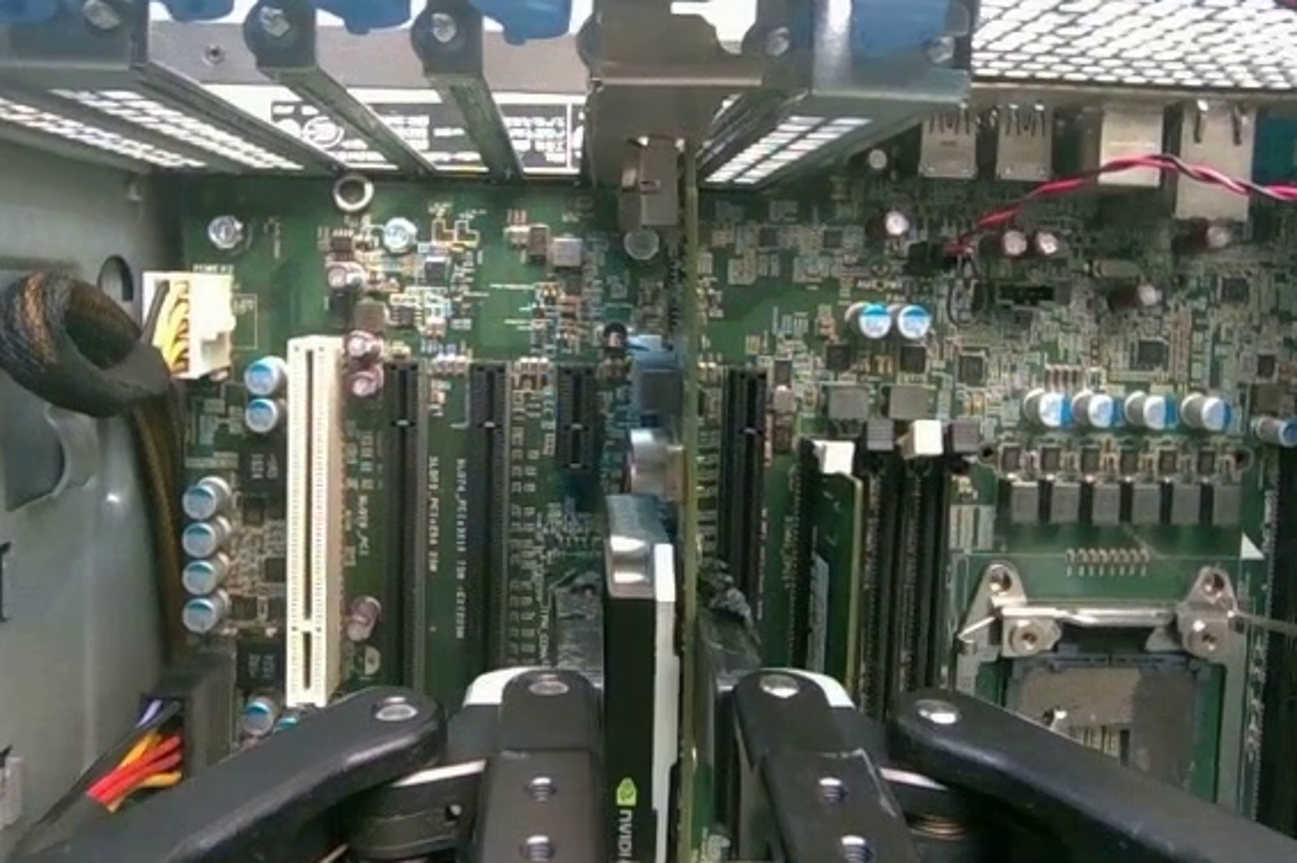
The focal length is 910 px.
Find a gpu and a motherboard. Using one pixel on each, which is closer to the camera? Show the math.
Gpu: pixel (646, 625), depth ≈ 14.3 cm
Motherboard: pixel (969, 350), depth ≈ 22.4 cm
Comparison: 14.3 < 22.4
Closer to the camera: gpu
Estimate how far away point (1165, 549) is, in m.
0.228
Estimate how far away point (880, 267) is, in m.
0.223
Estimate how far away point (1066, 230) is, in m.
0.221
